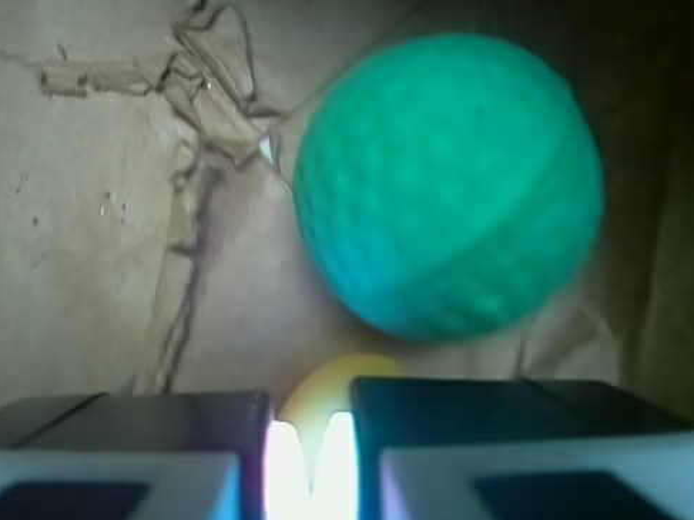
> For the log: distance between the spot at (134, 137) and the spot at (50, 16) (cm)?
About 3.9 centimetres, straight-line.
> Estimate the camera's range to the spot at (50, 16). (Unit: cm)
It's roughly 11.0 centimetres from the lens.
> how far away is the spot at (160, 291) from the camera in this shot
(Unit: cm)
Looks like 11.6 centimetres.
